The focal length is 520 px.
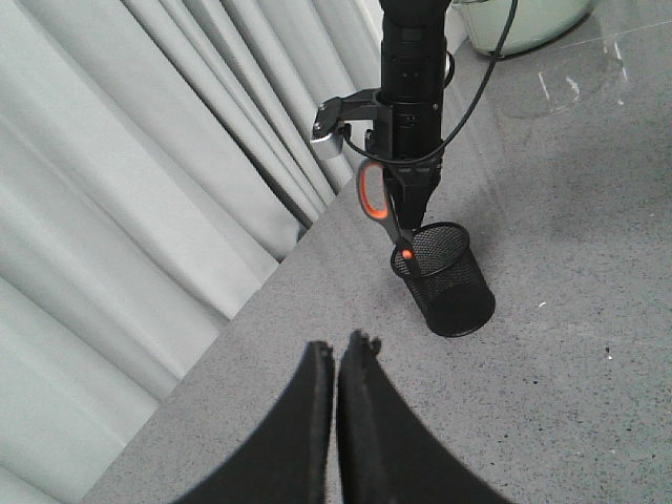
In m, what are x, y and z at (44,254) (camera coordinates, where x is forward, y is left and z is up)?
(0.622, 0.348, -0.028)

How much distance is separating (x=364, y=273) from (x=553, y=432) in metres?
0.349

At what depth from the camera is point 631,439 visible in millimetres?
405

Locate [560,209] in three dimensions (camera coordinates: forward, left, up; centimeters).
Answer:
(65.2, -28.0, 2.7)

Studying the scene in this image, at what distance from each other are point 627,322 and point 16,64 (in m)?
0.696

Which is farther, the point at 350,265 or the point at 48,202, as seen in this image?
the point at 350,265

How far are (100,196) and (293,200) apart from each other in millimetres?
330

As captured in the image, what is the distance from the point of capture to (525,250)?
2.044 feet

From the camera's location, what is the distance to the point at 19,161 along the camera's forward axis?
59.9 cm

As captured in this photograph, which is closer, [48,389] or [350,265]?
[48,389]

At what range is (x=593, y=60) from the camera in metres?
0.906

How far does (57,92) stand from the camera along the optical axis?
619 millimetres

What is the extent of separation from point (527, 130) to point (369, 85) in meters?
0.344

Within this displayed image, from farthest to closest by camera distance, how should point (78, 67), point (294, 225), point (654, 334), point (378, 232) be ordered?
point (294, 225) → point (378, 232) → point (78, 67) → point (654, 334)

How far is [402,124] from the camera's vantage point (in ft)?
1.456

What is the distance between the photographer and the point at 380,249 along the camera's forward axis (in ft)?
2.511

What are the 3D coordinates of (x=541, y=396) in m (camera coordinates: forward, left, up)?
(0.468, -0.183, -0.148)

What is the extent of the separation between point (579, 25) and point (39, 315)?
3.503ft

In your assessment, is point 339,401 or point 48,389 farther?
point 48,389

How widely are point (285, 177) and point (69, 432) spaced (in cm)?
47.8

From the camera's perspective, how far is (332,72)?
944 millimetres

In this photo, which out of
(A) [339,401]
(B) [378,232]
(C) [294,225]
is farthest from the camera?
(C) [294,225]

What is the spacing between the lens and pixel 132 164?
0.685m
